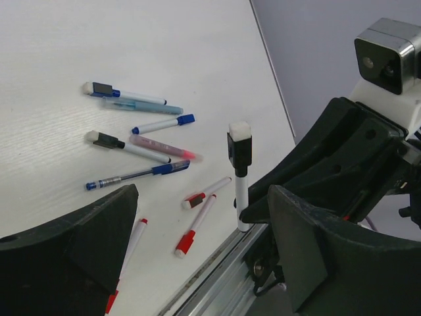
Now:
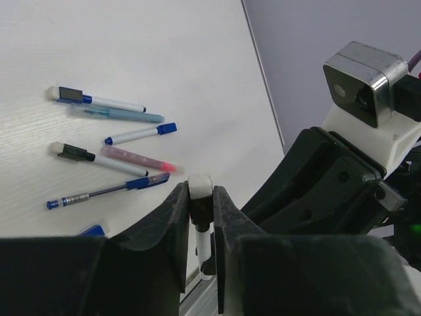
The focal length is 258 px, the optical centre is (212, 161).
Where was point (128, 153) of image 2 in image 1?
[153, 141]
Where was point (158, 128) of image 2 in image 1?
[178, 118]
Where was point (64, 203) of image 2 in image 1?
[101, 185]
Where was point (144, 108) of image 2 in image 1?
[165, 101]
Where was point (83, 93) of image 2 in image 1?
[113, 88]
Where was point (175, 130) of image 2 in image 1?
[193, 120]
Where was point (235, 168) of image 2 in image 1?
hidden
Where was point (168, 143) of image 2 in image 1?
[187, 133]
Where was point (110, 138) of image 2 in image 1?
[136, 128]
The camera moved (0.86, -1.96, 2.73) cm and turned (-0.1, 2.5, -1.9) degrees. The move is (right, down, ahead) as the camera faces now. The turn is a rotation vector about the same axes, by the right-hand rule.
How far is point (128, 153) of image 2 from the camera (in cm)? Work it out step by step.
In image 1: (153, 141)
Lens distortion: small
With the camera's turn undone = (153, 141) rotated by (0.1, -2.5, 1.9) degrees = (142, 138)
Disparity in y = 138 - 153 = -15 px
Pixels from centre = 138 - 161 = -23 px
Depth = (focal length × move down - pixels from centre × move ahead) / disparity = (258 × (-1.96) - (-23) × 2.73) / (-15) = (-505.68 - (-62.79)) / (-15) = -442.89 / (-15) = 29.5 cm
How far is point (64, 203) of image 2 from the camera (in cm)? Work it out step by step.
In image 1: (101, 185)
Lens distortion: small
With the camera's turn undone = (101, 185) rotated by (0.1, -2.5, 1.9) degrees = (87, 181)
Disparity in x = 87 - 64 = 23 px
Pixels from centre = 87 - 212 = -125 px
Depth = (focal length × move right - pixels from centre × move ahead) / disparity = (258 × 0.86 - (-125) × 2.73) / 23 = (221.88 - (-341.25)) / 23 = 563.13 / 23 = 24.5 cm
